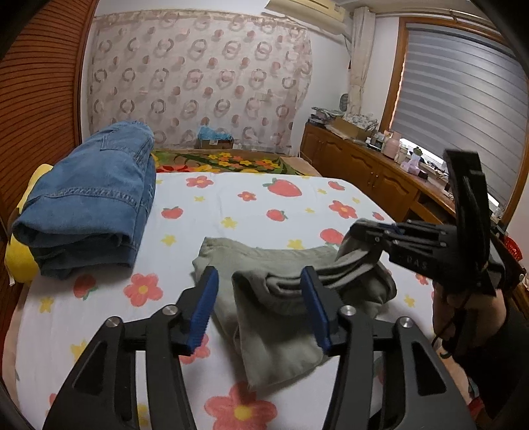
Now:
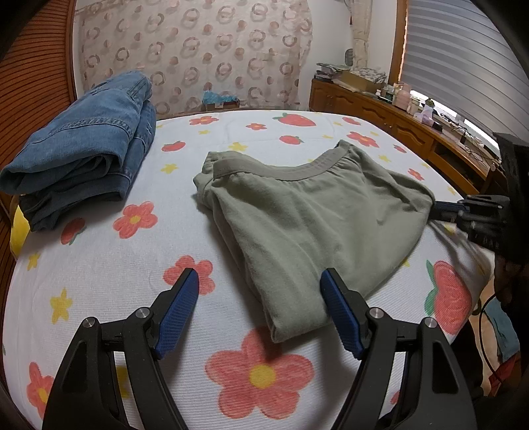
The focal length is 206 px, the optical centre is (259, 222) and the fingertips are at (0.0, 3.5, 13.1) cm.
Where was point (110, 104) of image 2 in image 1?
[119, 173]
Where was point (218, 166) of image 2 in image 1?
[213, 255]
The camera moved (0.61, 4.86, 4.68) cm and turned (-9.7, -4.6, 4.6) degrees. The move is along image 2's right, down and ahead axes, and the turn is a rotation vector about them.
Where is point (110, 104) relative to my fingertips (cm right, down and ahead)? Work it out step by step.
Match in image 1: (119, 173)
Lens distortion: too large to triangulate
Depth by eye ≈ 14.7 cm
Right of the camera ≈ -15.7 cm
Down from the camera ≈ -12.5 cm
Offset = (right, down, depth) - fingertips = (-15.7, -12.5, 14.7) - (0.0, 3.5, 13.1) = (-15.7, -16.0, 1.6) cm
Between the fingers? no
